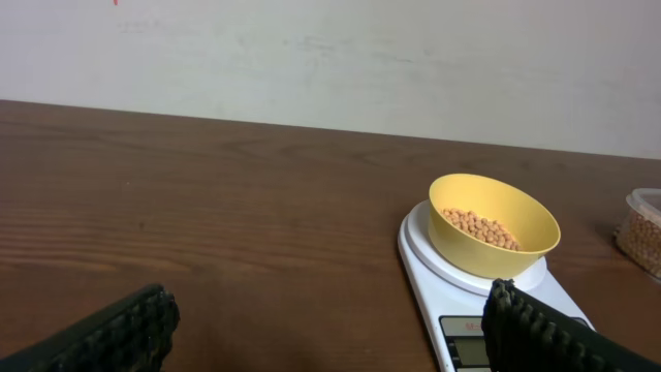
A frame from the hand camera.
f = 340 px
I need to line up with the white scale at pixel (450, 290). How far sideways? 10.4 cm right.
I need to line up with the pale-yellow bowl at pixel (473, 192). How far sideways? 15.2 cm right.
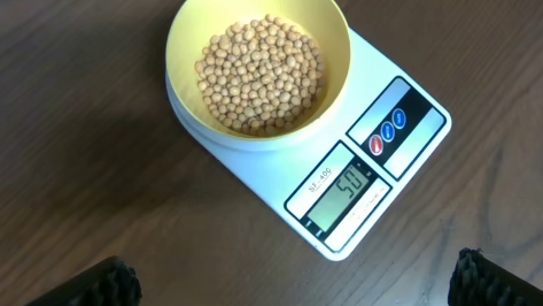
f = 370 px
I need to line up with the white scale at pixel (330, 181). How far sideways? 2.6 cm right.
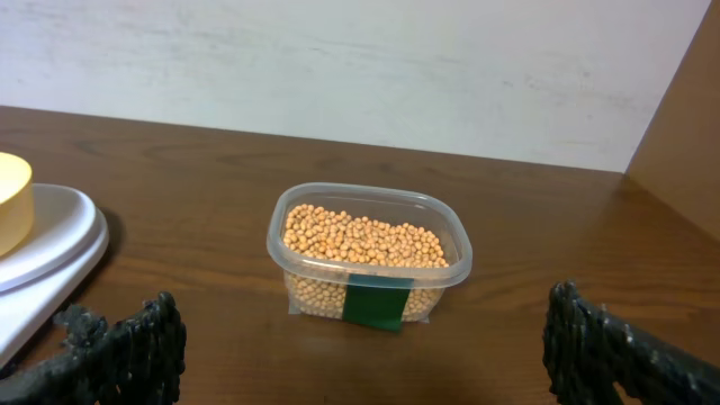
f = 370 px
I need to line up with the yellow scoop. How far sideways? 26.0 cm left.
